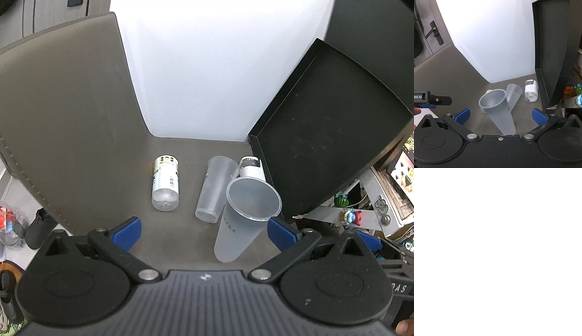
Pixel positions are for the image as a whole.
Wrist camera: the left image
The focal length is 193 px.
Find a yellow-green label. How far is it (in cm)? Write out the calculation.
Location: (165, 183)
Endpoints: (153, 173), (177, 174)
Size in pixels = sqrt((177 - 153)^2 + (174 - 173)^2) = 24 px
Real size: about 5.5 cm
Depth = focal length * real size / size in pixels = 193 * 5.5 / 24 = 44.2 cm
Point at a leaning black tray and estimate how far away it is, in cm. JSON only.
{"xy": [323, 144], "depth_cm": 37.1}
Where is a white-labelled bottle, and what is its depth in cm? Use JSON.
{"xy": [252, 168], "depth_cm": 50.0}
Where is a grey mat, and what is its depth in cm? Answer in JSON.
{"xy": [77, 129], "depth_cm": 20.6}
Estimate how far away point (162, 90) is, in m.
0.51
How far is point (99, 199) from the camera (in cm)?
25.6
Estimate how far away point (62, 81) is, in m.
0.16
